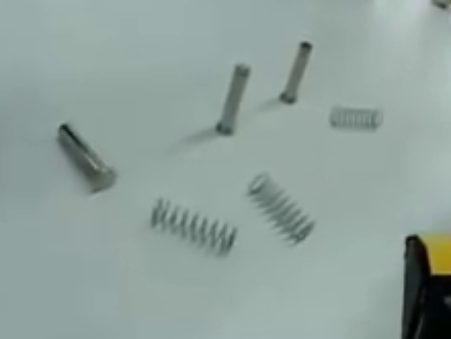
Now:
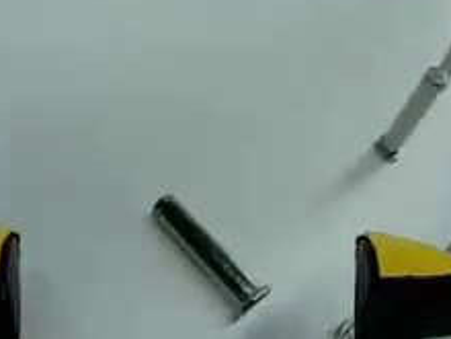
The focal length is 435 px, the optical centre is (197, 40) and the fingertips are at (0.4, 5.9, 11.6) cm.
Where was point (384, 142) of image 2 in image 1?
[222, 124]
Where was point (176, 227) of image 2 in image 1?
[71, 136]
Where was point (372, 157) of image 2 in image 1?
[212, 132]
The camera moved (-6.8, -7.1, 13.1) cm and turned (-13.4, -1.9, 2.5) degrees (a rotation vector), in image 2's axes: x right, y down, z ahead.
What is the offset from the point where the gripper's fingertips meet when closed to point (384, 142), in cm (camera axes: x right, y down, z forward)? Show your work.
Same point in image 1: (222, 124)
Lens distortion: too large to triangulate
Depth by eye ≈ 21.3 cm
Right of the camera ≈ 10.0 cm
Down from the camera ≈ 5.5 cm
From the fingertips = (right, down, depth) − fingertips = (10.0, 5.5, 21.3) − (0.4, 5.9, 11.6) = (9.6, -0.4, 9.7) cm
If I closed now, would that point be between the fingertips? no
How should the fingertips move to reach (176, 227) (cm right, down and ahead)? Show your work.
Same point in image 1: (71, 136)
Lens distortion: noticeable, but triangulation still works here
With the camera's turn undone = (71, 136) rotated by (13.4, 1.9, -2.5) degrees = (91, 37)
Shift in y = 37 − 227 = -190 px
Pixels from centre = 37 − 40 = -3 px
Depth = (focal length × move down − pixels from centre × move ahead) / shift = (435 × (-7.1) − (-3) × 13.1) / (-190) = (-3088.5 − (-39.3)) / (-190) = -3049.2 / (-190) = 16.0 cm
Right of the camera ≈ -0.8 cm
Down from the camera ≈ 7.4 cm
From the fingertips = (right, down, depth) − fingertips = (-0.8, 7.4, 16.0) − (0.4, 5.9, 11.6) = (-1.2, 1.5, 4.4) cm
If I closed now, would that point be between the fingertips? no
